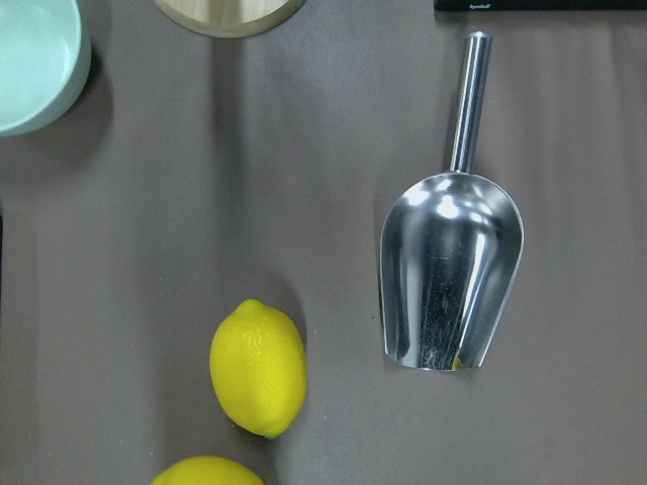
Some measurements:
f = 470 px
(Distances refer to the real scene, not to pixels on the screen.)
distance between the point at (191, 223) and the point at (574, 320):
0.302 meters.
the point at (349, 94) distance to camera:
0.364 meters.
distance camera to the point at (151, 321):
0.357 meters.
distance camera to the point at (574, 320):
0.355 meters.
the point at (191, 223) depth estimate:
0.360 meters.
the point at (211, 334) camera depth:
0.356 meters.
